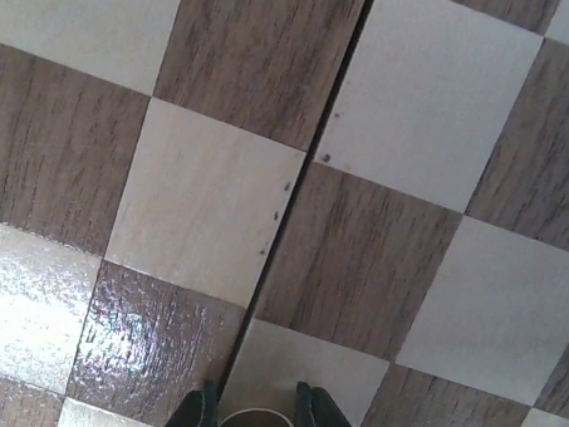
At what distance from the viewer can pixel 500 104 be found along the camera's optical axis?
0.085 m

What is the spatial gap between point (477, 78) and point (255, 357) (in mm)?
62

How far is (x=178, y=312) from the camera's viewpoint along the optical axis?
0.090 m

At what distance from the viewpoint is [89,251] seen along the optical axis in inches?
3.43

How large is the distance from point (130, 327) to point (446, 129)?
6.7 cm

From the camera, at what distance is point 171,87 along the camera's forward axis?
82 mm

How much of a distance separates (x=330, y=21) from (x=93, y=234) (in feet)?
0.178

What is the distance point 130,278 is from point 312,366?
0.038 metres

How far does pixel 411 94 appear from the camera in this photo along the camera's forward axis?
8.4 cm

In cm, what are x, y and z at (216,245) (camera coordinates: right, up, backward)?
(-1.2, -0.6, -8.8)

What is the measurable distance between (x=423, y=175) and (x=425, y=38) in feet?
0.072

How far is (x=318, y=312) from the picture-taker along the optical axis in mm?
91

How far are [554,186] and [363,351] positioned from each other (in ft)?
0.144

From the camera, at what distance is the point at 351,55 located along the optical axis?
0.083 m

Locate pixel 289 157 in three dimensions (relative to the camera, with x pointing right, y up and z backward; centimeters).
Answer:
(0.1, 0.9, -8.5)

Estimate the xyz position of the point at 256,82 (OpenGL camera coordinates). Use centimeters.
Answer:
(-0.5, 2.2, -8.3)

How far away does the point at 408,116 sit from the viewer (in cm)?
8.5

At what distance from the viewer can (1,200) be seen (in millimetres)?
85
